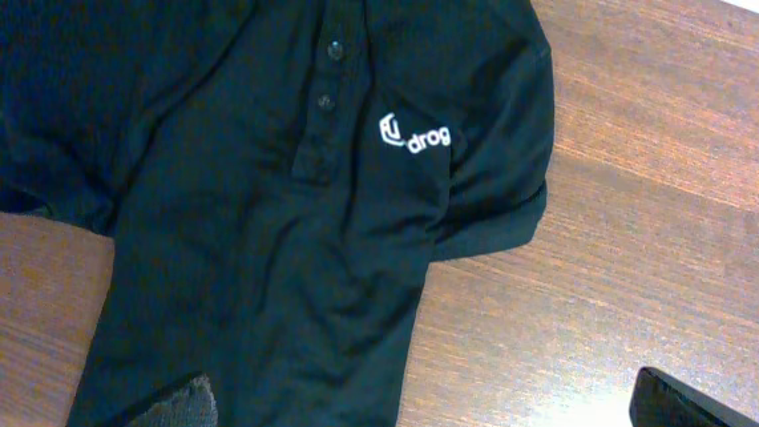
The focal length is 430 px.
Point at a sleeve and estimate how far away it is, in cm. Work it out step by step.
Location: (503, 148)
Endpoints: (485, 253), (516, 64)
Span in pixels = √((516 − 485)² + (253 − 64)²) = 192 px
Actual span ≈ 13.3 cm
Depth = focal length × actual span / span in pixels = 430 × 13.3 / 192 = 29.8 cm
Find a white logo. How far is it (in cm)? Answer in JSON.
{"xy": [439, 137], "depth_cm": 28.9}
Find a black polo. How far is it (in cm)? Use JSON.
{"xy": [297, 145], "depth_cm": 29.0}
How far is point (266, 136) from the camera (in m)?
0.291
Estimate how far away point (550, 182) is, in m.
0.317
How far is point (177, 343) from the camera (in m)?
0.288
